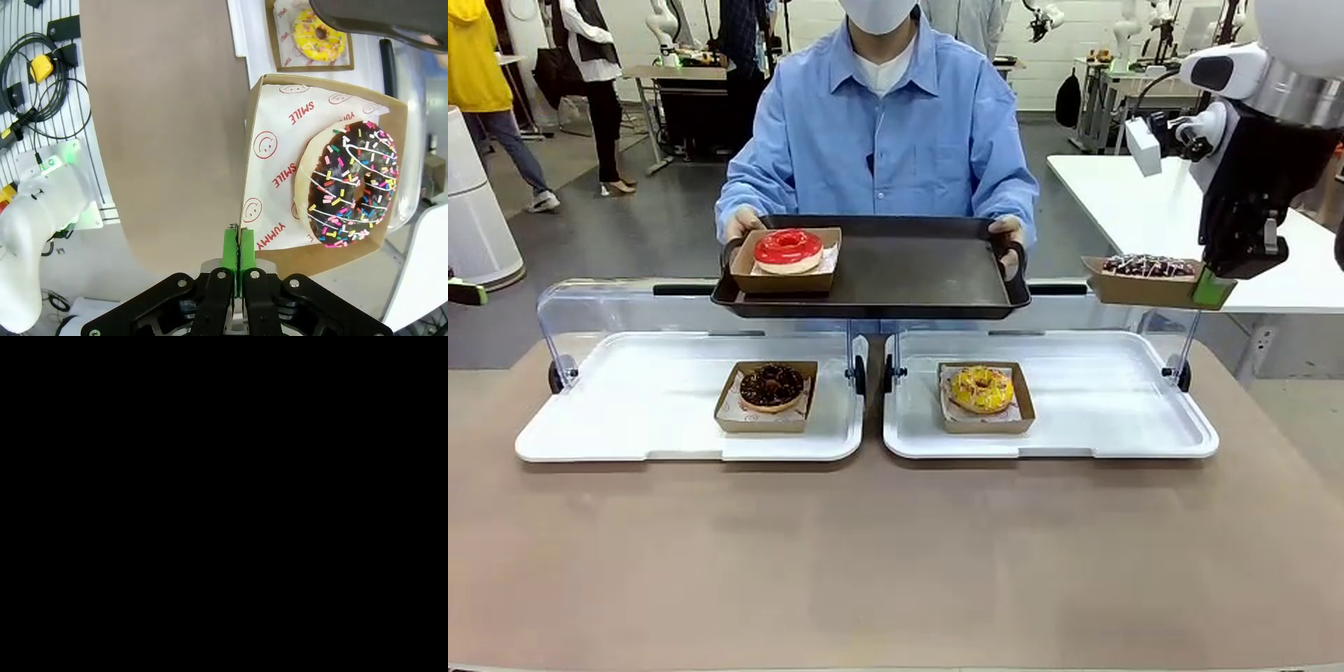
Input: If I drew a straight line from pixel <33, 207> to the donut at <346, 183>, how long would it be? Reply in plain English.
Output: I'd say 20.0 inches.
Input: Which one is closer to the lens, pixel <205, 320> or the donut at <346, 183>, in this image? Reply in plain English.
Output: Looks like pixel <205, 320>.
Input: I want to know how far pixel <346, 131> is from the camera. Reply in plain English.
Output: Depth: 6.1 inches.
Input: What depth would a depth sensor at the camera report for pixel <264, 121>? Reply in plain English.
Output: Around 6.3 inches.
